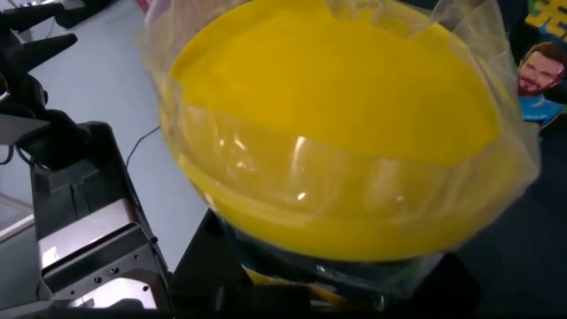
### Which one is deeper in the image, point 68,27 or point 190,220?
point 68,27

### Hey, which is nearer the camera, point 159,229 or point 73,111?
point 159,229

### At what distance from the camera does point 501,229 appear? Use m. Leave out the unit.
0.21

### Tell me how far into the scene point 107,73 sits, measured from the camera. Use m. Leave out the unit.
1.92

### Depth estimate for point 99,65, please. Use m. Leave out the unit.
1.99

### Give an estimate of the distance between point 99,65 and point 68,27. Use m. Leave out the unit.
0.68

